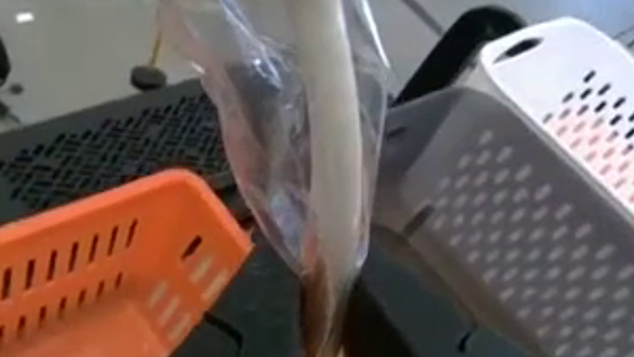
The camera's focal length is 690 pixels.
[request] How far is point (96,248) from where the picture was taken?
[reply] It's 20.2 cm away.
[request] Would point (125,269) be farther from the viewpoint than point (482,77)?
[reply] No
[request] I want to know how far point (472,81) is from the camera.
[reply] About 30.1 cm from the camera.
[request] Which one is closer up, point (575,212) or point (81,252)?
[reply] Point (81,252) is closest.
